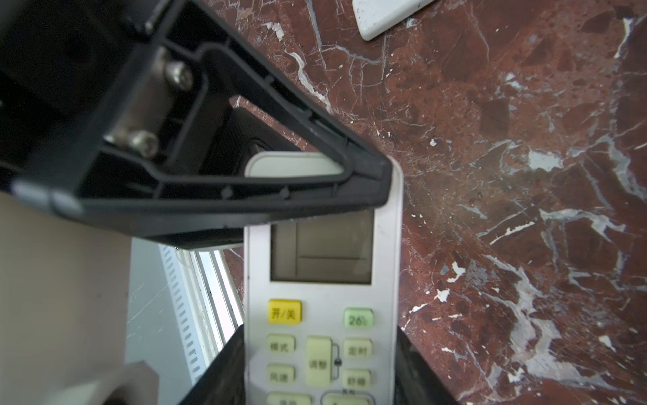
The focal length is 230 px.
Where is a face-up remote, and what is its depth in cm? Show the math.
Location: (322, 266)
Edges: (245, 281), (398, 281)
Apparent span = 398 − 245 = 153 px
Physical span ≈ 5.3 cm
Depth = focal length × physical span ÷ apparent span = 230 × 5.3 ÷ 153 = 8.0 cm
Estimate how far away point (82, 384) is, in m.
0.066
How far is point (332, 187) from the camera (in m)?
0.072
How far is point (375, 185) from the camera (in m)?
0.074
